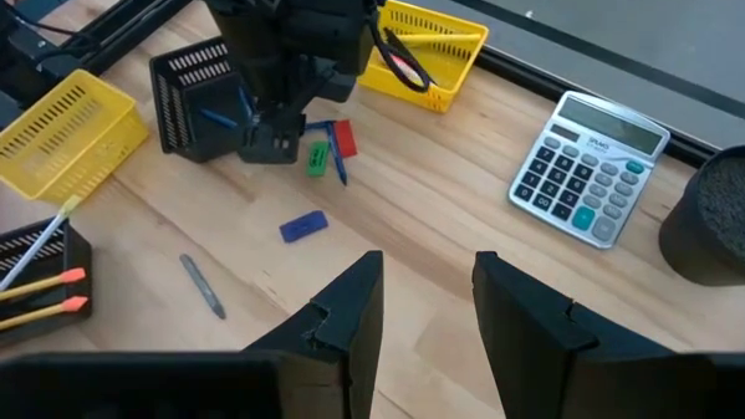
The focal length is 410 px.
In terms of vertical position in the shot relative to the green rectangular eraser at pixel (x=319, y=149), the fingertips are further down.
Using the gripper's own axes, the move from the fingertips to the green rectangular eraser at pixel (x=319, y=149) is 10.2 cm to the left, 6.2 cm down and 38.3 cm forward.
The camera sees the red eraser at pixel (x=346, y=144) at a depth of 49.1 cm.
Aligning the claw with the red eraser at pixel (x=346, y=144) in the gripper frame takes 6.9 cm to the left and 5.7 cm down.
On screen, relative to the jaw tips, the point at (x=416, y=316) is lower.
